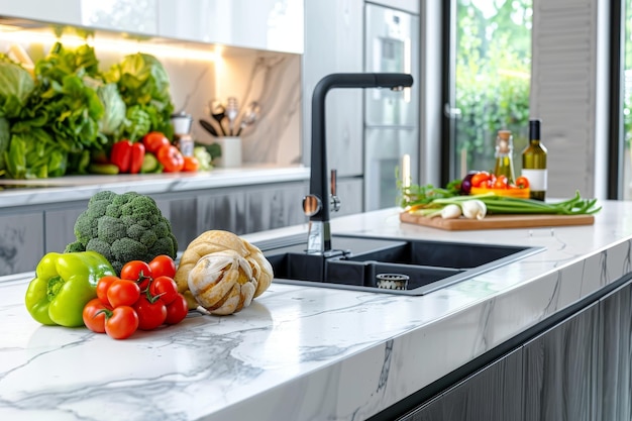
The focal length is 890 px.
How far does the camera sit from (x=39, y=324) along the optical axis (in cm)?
122

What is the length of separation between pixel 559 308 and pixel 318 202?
54 centimetres

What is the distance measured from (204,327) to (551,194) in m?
4.39

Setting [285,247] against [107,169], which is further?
[107,169]

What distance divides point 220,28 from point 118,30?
651 millimetres

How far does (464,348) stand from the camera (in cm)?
133

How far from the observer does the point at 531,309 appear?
158cm

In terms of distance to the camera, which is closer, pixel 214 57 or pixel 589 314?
pixel 589 314

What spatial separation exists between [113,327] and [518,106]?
4.94 metres

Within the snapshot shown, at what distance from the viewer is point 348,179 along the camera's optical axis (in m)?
5.05

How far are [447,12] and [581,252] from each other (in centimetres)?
420

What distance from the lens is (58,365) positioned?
100cm

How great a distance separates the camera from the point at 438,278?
1.80 metres

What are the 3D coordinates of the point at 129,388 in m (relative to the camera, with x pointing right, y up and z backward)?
(-0.19, -0.18, -0.91)

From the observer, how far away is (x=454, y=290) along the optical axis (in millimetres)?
1484

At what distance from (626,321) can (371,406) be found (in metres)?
1.45

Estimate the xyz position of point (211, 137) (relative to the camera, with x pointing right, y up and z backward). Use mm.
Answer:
(-580, 404, -4941)

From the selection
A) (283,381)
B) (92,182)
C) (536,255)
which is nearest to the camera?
(283,381)

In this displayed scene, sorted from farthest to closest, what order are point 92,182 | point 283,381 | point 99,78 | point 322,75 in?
point 322,75
point 99,78
point 92,182
point 283,381

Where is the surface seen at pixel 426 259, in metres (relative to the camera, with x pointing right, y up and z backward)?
(0.27, -0.12, -2.21)

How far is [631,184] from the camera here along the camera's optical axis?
5.35 m

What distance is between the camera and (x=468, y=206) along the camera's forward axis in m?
2.46
